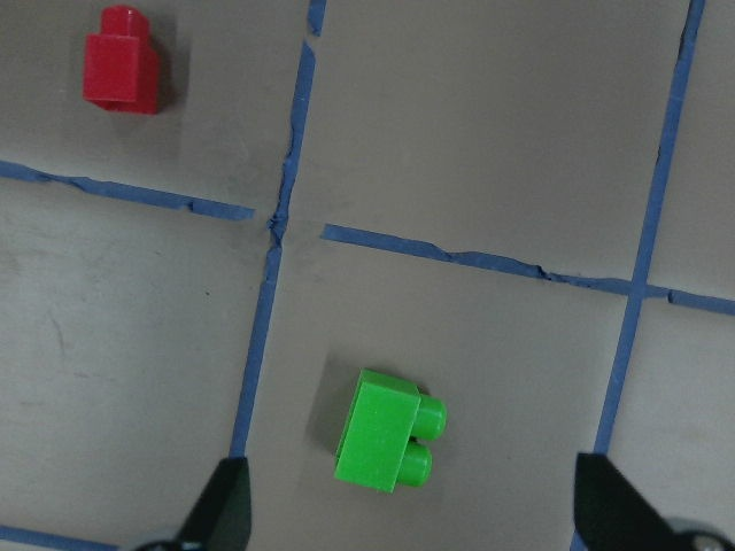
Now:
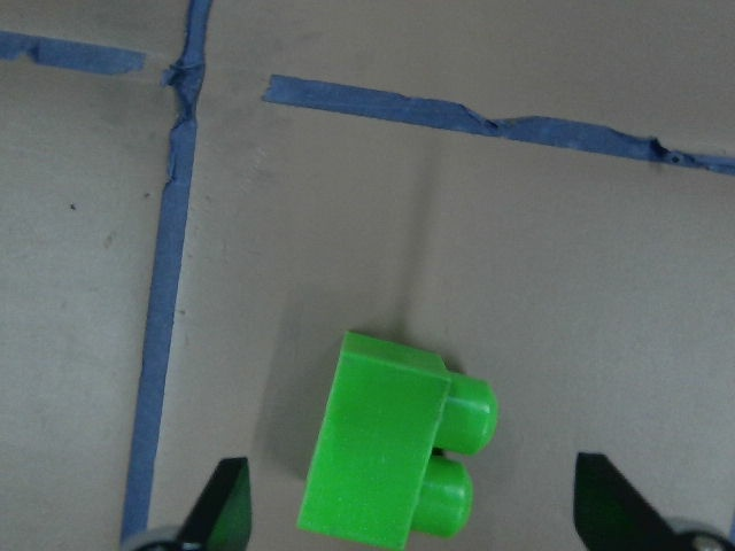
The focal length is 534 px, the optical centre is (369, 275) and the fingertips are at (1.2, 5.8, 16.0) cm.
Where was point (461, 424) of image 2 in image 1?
[425, 423]
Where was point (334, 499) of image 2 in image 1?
[355, 463]
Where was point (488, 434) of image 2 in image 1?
[441, 429]
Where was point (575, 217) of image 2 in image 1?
[495, 308]
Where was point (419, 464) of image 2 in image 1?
[402, 445]
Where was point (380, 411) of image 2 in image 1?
[381, 415]
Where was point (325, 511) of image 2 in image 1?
[350, 469]
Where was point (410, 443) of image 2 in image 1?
[397, 433]
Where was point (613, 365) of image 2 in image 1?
[515, 391]
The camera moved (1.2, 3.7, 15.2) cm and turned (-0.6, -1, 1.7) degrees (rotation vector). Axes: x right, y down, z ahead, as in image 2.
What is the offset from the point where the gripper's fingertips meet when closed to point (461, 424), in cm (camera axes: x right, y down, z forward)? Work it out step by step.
In image 1: (425, 423)
Lens distortion: small
Corrected for the turn = (425, 423) rotated by (0.6, 1, -1.7) degrees = (439, 415)
Parallax in x = 439 - 461 = -22 px
Pixels from centre = 439 - 369 = 70 px
Depth = (focal length * move right - pixels from centre * move ahead) / parallax = (534 * 1.2 - 70 * 15.2) / (-22) = (640.8 - 1064) / (-22) = -423.2 / (-22) = 19.2 cm
Right of the camera = (x - centre x) * depth / focal length = (461 - 369) * 19.2 / 534 = 3.3 cm
Down from the camera = (y - centre y) * depth / focal length = (424 - 275) * 19.2 / 534 = 5.4 cm
Offset = (right, down, depth) - fingertips = (3.3, 5.4, 19.2) - (1.2, 5.8, 16.0) = (2.1, -0.4, 3.2) cm
If I closed now, would that point be between the fingertips? no
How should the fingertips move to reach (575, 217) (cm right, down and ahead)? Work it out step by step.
In image 1: (495, 308)
Lens distortion: small
Corrected for the turn = (495, 308) rotated by (0.6, 1, -1.7) degrees = (506, 299)
Parallax in y = 299 - 217 = 82 px
Pixels from centre = 299 - 275 = 24 px
Depth = (focal length * move down - pixels from centre * move ahead) / parallax = (534 * 3.7 - 24 * 15.2) / 82 = (1975.8 - 364.8) / 82 = 1611 / 82 = 19.6 cm
Right of the camera = (x - centre x) * depth / focal length = (575 - 369) * 19.6 / 534 = 7.6 cm
Down from the camera = (y - centre y) * depth / focal length = (217 - 275) * 19.6 / 534 = -2.1 cm
Offset = (right, down, depth) - fingertips = (7.6, -2.1, 19.6) - (1.2, 5.8, 16.0) = (6.4, -7.9, 3.6) cm
If I closed now, would that point be between the fingertips? no
